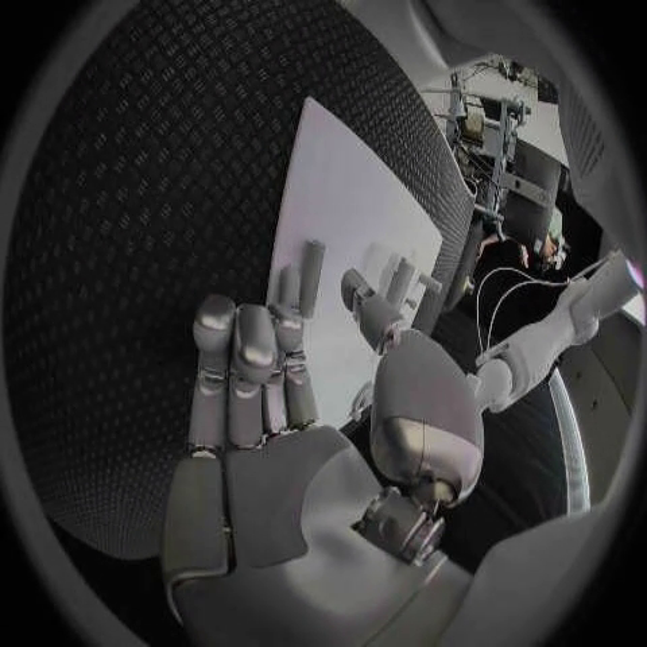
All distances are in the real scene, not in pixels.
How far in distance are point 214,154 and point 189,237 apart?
4.2cm

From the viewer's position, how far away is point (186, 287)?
97mm

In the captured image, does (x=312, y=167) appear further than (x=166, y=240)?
Yes

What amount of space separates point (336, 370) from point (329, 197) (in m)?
0.178

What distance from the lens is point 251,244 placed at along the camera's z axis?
0.378ft

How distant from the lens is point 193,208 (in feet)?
0.268

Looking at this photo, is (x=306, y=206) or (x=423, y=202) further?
(x=423, y=202)

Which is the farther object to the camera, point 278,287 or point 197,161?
point 278,287

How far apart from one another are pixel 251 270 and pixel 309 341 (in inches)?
3.55

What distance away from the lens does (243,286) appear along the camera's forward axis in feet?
0.408

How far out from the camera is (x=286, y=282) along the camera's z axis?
0.430 ft

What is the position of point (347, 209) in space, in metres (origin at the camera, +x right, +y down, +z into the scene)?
(0.025, -0.082, 0.151)

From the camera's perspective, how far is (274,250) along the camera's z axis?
12.6cm

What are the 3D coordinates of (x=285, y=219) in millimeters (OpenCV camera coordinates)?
(-24, -59, 120)

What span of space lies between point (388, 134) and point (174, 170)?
0.191m

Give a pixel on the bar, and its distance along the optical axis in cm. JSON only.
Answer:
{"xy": [312, 274], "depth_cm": 14.0}

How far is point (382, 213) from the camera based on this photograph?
0.182 m

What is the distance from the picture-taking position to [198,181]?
77 millimetres
